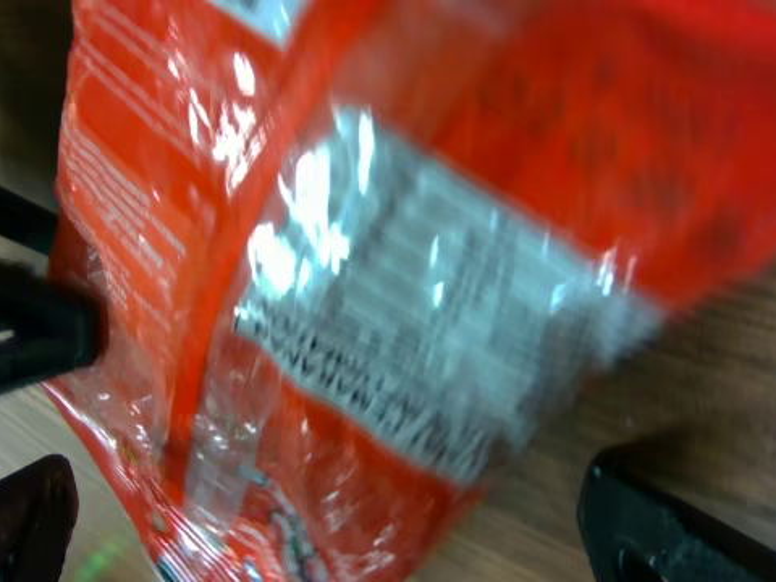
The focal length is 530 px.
* **the red pouch at pixel (503,172) left-right offset:** Right by 2.3cm.
* **vertical aim offset for the red pouch at pixel (503,172), gripper frame:** Up by 5.7cm.
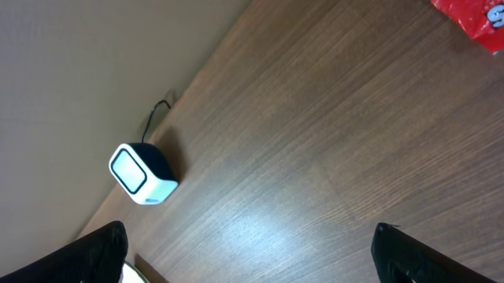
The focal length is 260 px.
* **the red pouch at pixel (476,14) left-right offset:** Right by 22.9cm.
* **vertical aim offset for the red pouch at pixel (476,14), gripper frame:** Up by 8.1cm.
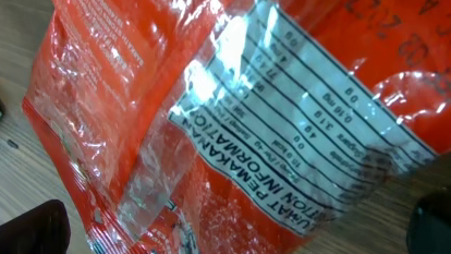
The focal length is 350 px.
* **the red pouch at pixel (303,38) left-right offset:** Right by 1.1cm.
* **vertical aim offset for the red pouch at pixel (303,38), gripper frame:** Up by 5.5cm.
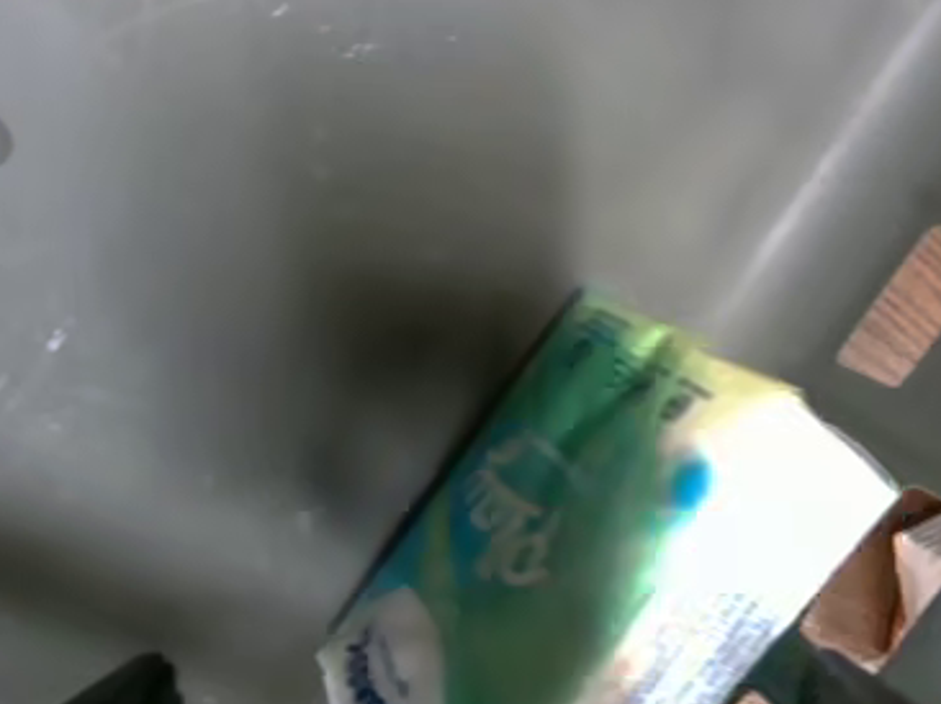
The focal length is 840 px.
* **the packet at pixel (649,512) left-right offset:** Right by 1.8cm.
* **vertical aim offset for the packet at pixel (649,512), gripper frame:** Up by 2.1cm.
